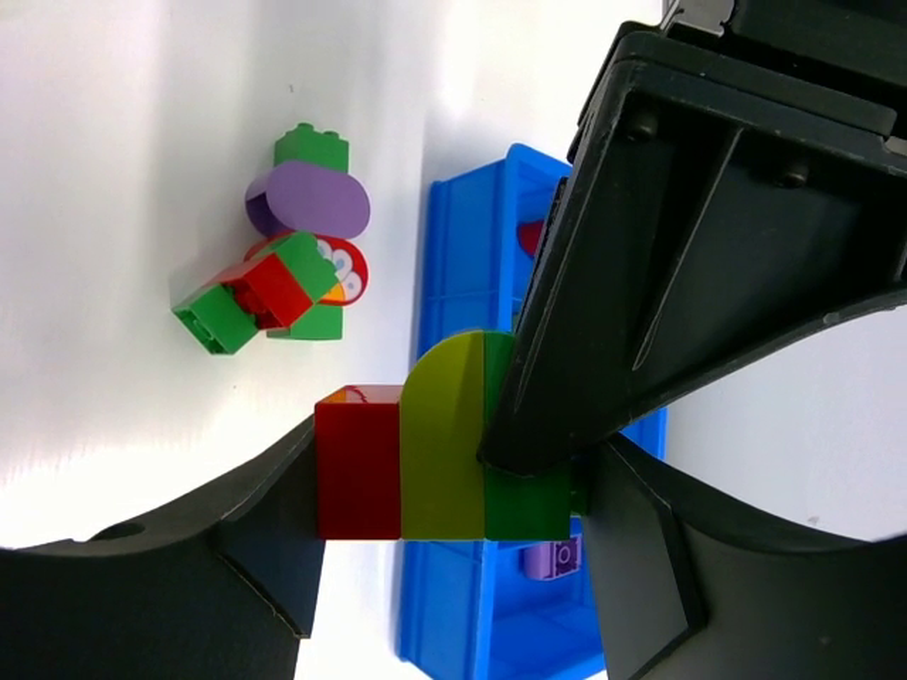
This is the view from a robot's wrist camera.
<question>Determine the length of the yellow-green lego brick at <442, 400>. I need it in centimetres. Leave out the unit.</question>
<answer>4.5</answer>
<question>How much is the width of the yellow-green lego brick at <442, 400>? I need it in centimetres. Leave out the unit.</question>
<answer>1.8</answer>
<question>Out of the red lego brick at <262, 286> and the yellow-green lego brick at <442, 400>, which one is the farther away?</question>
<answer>red lego brick</answer>
